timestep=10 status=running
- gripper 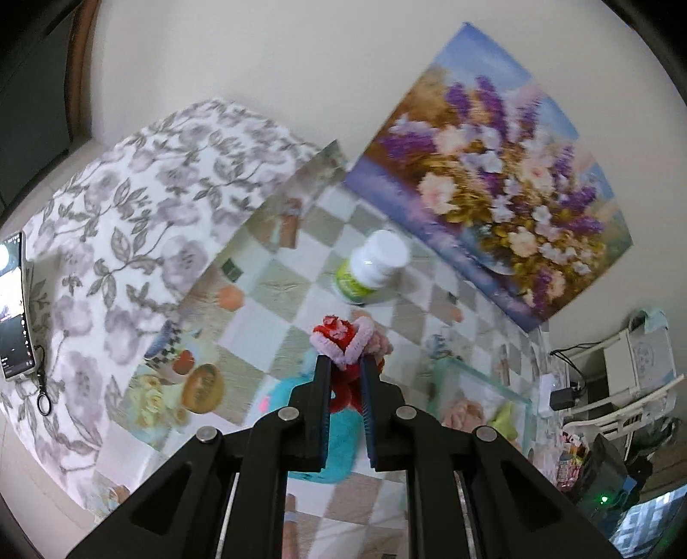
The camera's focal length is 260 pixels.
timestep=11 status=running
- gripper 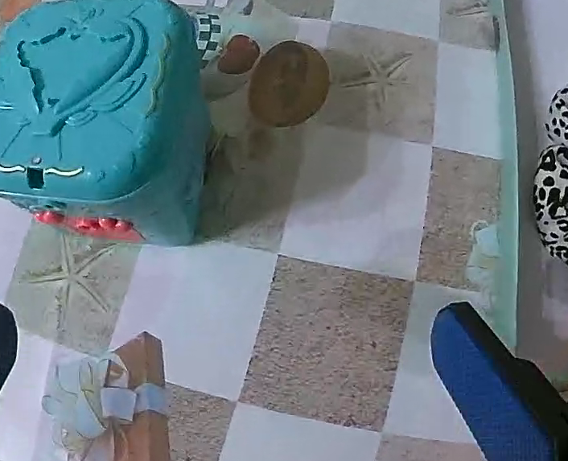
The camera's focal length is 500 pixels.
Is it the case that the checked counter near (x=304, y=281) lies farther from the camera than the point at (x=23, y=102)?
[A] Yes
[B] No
[A] Yes
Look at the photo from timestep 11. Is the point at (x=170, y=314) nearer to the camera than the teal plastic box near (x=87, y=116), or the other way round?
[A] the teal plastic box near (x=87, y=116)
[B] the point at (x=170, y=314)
[A] the teal plastic box near (x=87, y=116)
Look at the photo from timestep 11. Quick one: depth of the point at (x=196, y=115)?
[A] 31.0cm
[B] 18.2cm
[B] 18.2cm
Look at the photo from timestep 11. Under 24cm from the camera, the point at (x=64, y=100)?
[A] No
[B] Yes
[B] Yes
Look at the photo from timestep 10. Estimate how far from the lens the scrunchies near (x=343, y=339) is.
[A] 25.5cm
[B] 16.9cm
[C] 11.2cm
[C] 11.2cm
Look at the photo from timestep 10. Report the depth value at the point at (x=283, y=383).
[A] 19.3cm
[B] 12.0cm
[A] 19.3cm
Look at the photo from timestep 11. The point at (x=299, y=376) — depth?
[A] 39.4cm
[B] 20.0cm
[B] 20.0cm
